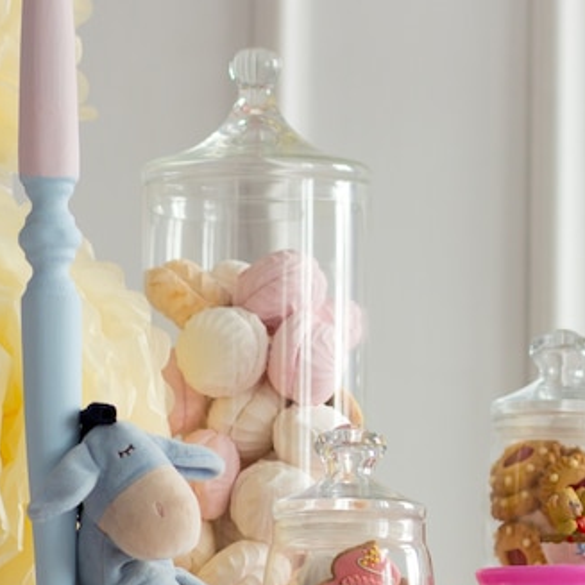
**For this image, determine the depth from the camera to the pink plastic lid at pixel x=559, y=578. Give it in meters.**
1.70 m.

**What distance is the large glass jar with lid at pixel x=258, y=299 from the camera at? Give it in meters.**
1.83 m.

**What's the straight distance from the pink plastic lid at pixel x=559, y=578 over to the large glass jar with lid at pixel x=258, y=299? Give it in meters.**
0.30 m.

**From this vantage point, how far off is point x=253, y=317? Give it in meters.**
1.82 m.

